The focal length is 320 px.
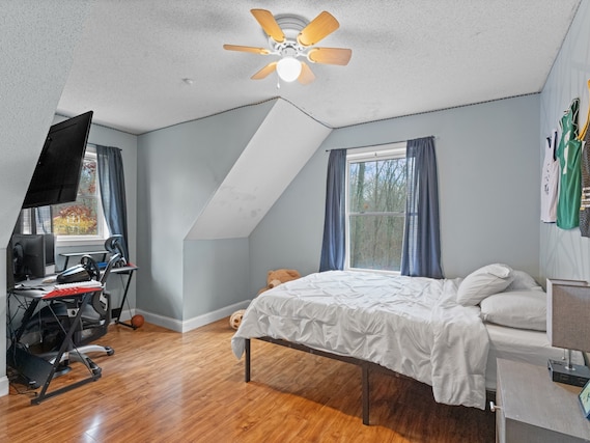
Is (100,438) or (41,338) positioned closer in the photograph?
(100,438)

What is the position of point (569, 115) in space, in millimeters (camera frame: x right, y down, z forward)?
(1705, -657, 1942)

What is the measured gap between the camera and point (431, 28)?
2.04 metres

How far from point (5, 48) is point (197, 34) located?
40.5 inches

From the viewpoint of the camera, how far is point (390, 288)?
9.66 feet

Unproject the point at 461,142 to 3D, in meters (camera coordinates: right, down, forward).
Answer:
(1.81, -0.86, 3.41)

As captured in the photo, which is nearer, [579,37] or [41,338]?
[579,37]

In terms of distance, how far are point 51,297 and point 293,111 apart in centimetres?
277

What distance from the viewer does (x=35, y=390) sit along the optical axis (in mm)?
2535

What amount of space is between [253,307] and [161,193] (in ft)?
7.57

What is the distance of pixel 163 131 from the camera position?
416 cm

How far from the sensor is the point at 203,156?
3.75 meters

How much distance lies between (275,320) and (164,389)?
1060 millimetres

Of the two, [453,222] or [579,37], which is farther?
[453,222]

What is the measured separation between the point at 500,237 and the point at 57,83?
3.86 m

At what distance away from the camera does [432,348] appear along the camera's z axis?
1.97 meters

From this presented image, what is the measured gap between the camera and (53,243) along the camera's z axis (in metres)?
3.14

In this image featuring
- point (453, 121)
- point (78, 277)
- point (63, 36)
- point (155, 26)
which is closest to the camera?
point (63, 36)

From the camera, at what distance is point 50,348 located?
308cm

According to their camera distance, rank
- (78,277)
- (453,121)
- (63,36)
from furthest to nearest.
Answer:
(453,121)
(78,277)
(63,36)

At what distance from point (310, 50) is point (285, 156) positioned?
1.93 metres

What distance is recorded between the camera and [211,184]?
144 inches

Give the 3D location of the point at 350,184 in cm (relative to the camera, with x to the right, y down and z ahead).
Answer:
(75, -50, 422)
